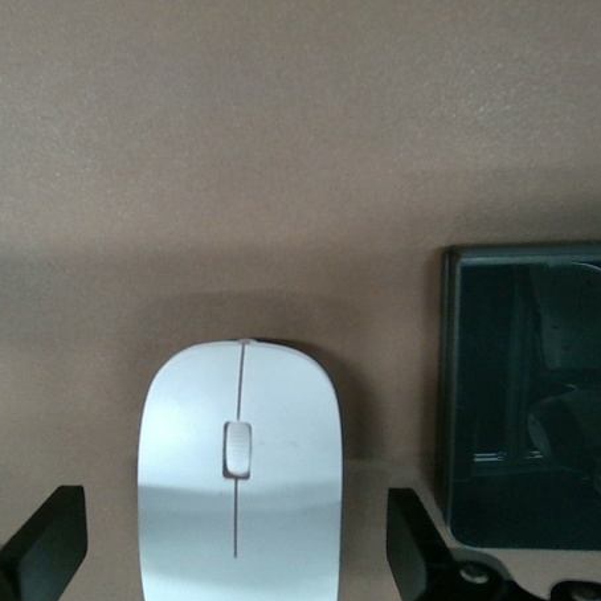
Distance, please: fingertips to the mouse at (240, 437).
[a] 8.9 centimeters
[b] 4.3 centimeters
b
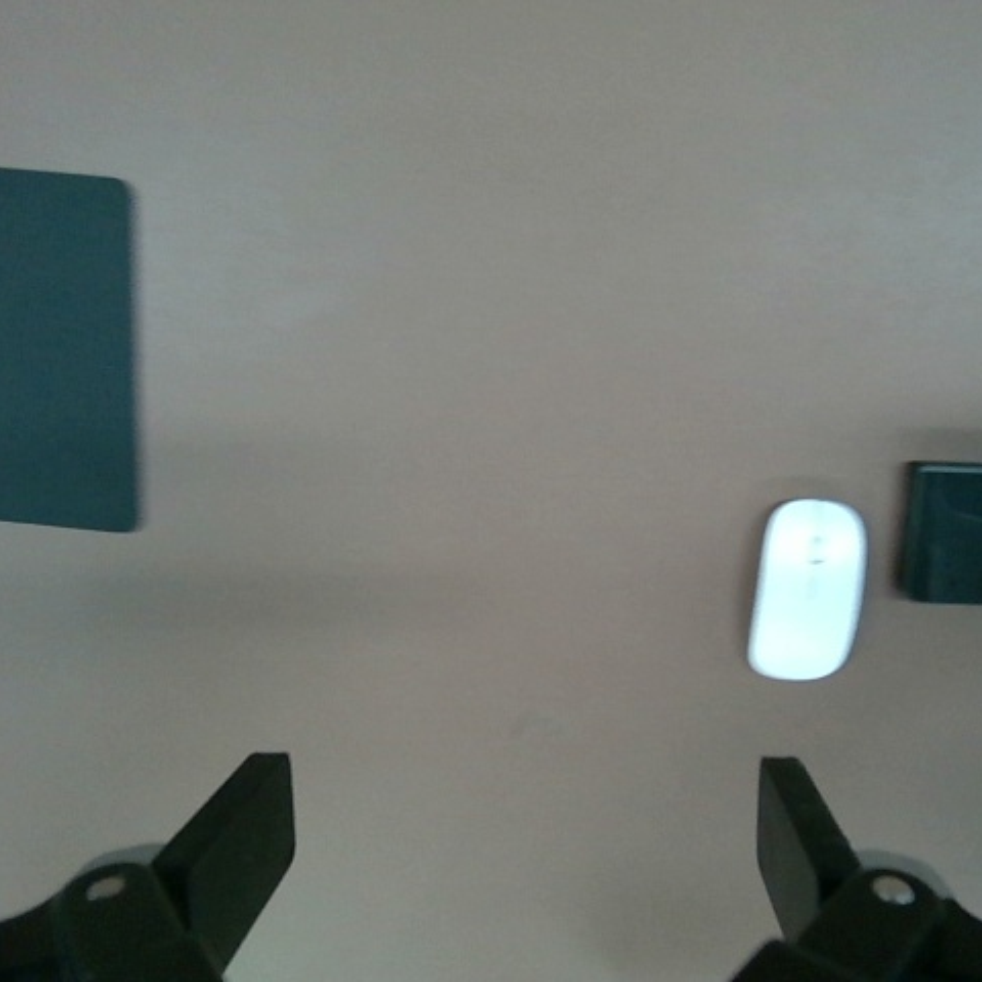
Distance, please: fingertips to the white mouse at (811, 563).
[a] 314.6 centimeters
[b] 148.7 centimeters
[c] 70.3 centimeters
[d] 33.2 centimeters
d
